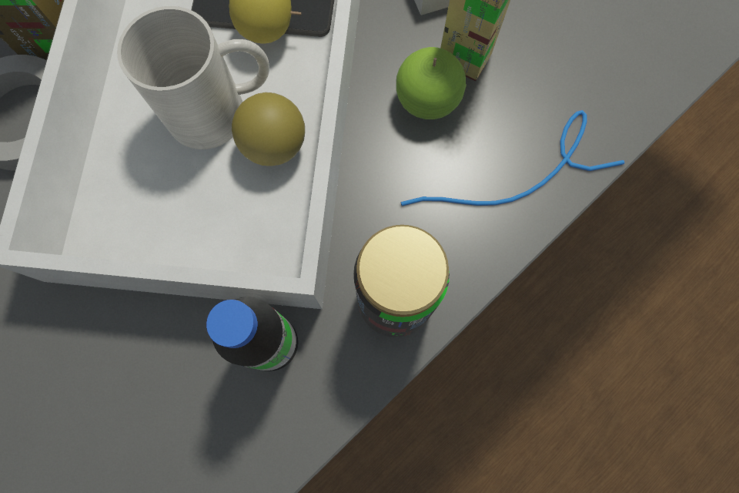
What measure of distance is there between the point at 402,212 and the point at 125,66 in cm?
26.8

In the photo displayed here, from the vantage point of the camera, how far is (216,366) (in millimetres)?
489

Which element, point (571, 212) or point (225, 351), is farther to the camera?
point (571, 212)

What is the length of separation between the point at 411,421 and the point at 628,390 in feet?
1.773

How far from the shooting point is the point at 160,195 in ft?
1.733

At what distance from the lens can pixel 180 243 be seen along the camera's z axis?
0.516 metres

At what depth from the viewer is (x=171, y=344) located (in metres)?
0.495

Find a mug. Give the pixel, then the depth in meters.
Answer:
[174,59], 0.515 meters

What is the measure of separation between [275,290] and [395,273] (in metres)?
0.108

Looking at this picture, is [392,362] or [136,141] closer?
[392,362]

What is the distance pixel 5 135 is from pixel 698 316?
1.500 meters

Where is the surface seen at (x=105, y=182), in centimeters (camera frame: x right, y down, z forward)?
(-25.5, -6.2, 53.2)

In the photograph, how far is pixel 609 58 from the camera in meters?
0.567

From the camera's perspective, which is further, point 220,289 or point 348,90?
point 348,90

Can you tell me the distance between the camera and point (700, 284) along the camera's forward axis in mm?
1422

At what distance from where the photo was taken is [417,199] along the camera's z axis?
524 millimetres

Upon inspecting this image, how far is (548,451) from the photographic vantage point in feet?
4.330

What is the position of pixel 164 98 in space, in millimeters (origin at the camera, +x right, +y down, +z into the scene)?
(-167, -120, 448)

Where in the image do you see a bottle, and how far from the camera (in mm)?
(252, 334), 357 mm
